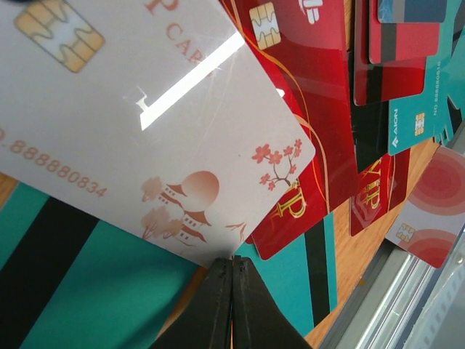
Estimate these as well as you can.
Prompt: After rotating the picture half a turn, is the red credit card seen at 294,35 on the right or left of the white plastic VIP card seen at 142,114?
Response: left

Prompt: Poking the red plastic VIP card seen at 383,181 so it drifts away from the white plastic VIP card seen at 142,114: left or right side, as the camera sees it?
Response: left

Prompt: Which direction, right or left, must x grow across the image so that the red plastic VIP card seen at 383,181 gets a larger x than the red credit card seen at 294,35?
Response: right

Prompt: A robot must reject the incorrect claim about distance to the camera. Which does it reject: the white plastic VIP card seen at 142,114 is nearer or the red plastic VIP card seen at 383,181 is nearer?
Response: the red plastic VIP card is nearer

